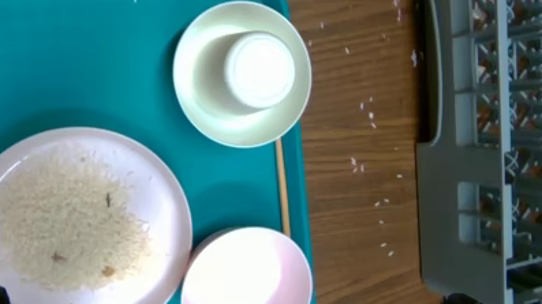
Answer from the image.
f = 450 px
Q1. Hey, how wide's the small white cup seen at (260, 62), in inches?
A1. 2.1in

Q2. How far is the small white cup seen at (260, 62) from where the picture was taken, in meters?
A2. 0.326m or so.

